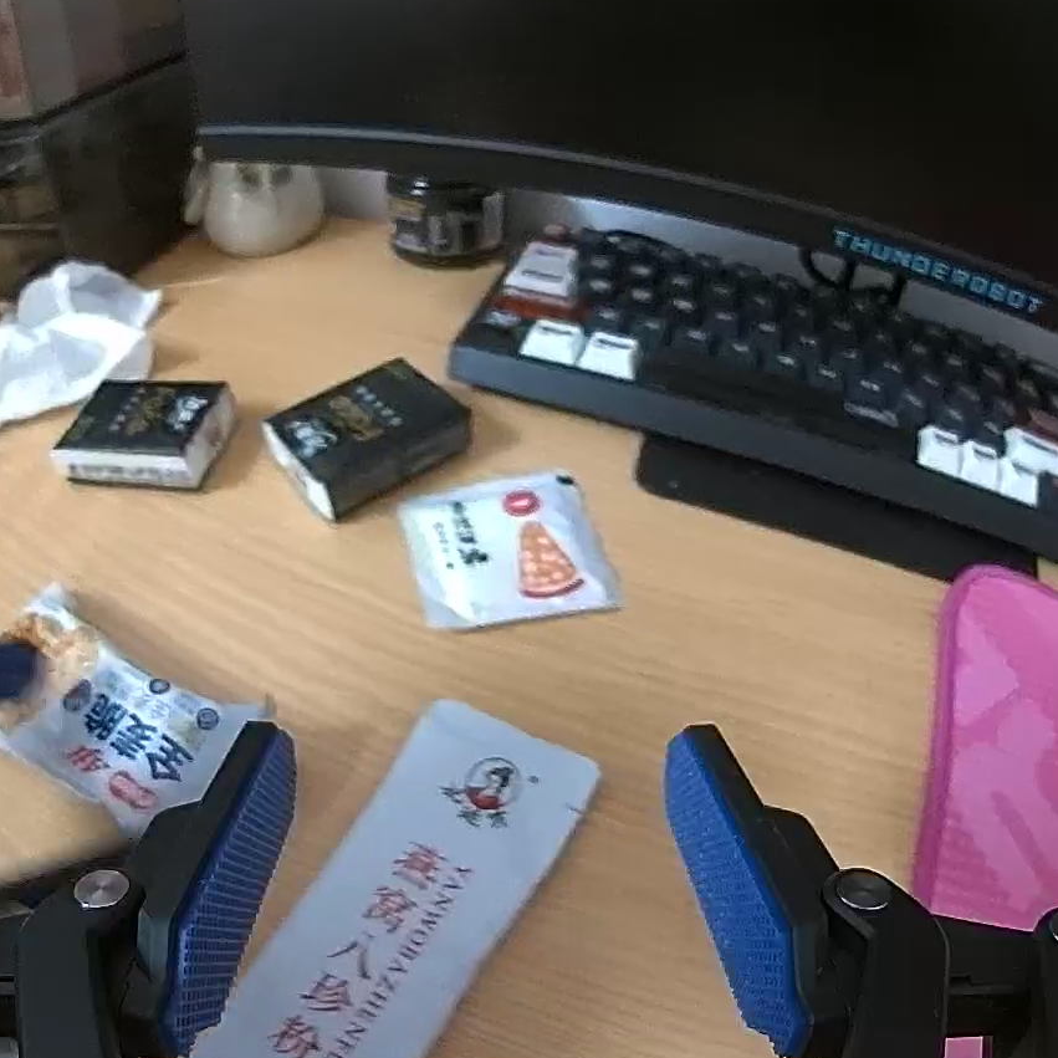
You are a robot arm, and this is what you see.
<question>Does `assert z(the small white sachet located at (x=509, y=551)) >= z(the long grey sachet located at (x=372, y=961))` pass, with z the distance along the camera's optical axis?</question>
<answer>yes</answer>
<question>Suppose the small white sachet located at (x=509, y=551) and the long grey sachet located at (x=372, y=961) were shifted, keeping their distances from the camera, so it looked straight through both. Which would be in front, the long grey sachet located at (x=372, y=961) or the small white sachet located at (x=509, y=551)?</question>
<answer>the long grey sachet</answer>
